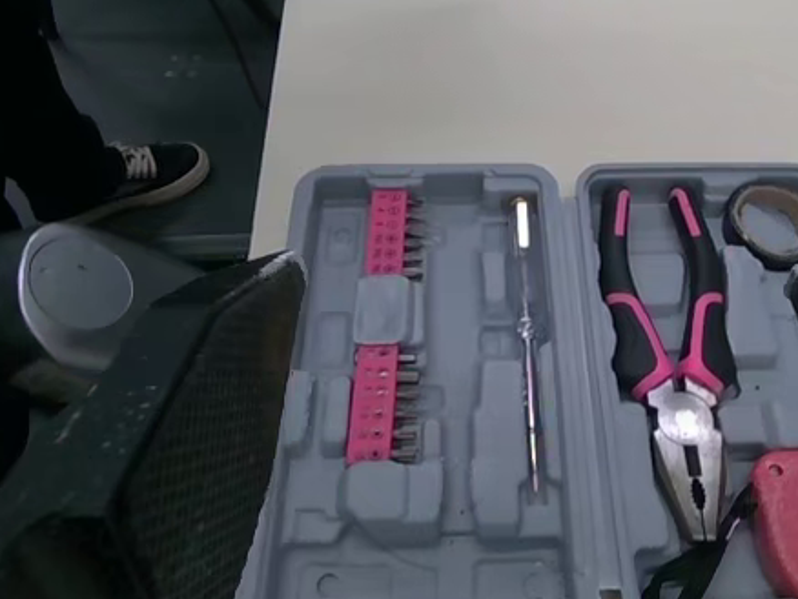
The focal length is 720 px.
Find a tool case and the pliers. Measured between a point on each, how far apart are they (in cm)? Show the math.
Tool case: at (429, 558), depth ≈ 24.7 cm
Pliers: at (684, 390), depth ≈ 27.6 cm
Offset in the image plane ≈ 10.9 cm
Depth offset = 27.6 - 24.7 = 2.9 cm
Total distance = √(offset in the image plane² + depth offset²) = √(10.9² + 2.9²) = 11.3 cm
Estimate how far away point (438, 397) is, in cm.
27.7
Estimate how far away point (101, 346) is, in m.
0.375
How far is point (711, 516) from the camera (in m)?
0.249
